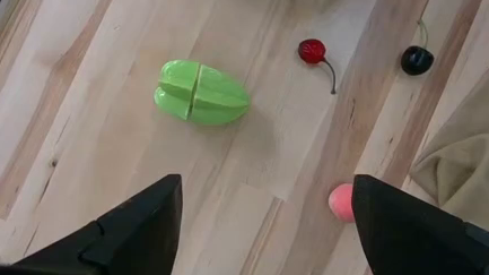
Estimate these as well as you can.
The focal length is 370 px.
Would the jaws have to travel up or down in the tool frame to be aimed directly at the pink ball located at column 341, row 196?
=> down
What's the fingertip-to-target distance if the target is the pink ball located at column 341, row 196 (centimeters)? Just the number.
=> 21.4
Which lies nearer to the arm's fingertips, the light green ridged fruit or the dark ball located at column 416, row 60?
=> light green ridged fruit
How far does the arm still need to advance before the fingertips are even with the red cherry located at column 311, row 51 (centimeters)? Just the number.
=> 22.4
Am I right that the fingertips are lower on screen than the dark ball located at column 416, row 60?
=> yes
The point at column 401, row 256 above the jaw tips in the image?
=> no
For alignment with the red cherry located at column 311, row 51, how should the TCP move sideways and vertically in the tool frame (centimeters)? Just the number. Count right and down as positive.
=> [4.9, -1.1]
